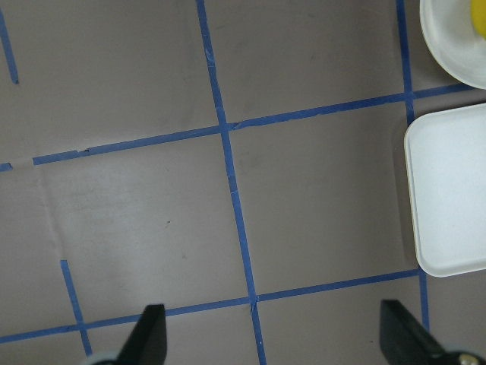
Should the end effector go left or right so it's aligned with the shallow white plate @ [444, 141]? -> right
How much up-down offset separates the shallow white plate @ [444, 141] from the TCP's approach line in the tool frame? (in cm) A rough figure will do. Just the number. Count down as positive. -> -8
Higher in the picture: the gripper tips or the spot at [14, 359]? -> the gripper tips
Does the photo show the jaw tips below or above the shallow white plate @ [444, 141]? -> below
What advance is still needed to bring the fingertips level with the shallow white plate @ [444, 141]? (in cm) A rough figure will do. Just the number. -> 30
